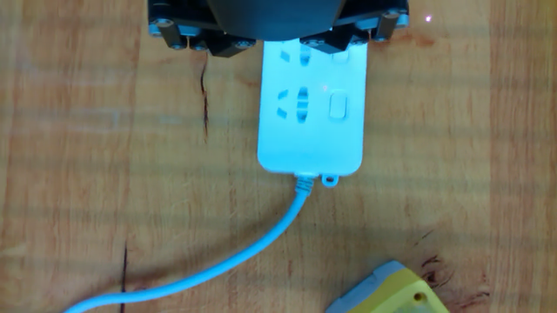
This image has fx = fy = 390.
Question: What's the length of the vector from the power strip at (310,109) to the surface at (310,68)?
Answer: 0.029 m.

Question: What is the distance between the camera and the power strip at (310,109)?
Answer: 0.277 m.

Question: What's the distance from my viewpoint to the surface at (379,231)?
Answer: 0.294 m.

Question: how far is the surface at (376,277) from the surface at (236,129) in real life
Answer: 0.149 m.

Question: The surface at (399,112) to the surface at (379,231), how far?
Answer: 0.091 m.

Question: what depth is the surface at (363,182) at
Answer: 0.298 m.

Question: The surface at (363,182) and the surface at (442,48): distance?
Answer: 0.119 m.

